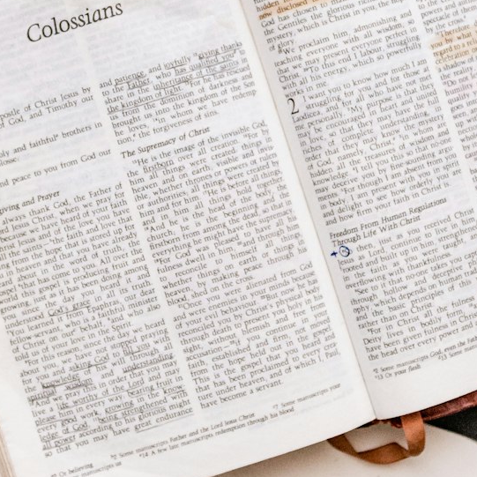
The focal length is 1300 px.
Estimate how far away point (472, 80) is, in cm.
52.2
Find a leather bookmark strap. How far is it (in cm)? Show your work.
Position in the image: (389, 447)
Endpoints: (336, 450), (423, 436)
Span in the image = √((423 − 336)² + (450 − 436)²) = 88 px
Actual span ≈ 3.6 cm
Distance = focal length × actual span ÷ span in the image = 1300 × 3.6 ÷ 88 = 53.2 cm
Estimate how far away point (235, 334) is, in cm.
51.7
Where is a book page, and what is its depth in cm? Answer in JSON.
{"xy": [118, 218], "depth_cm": 51.6}
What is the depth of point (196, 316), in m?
0.52
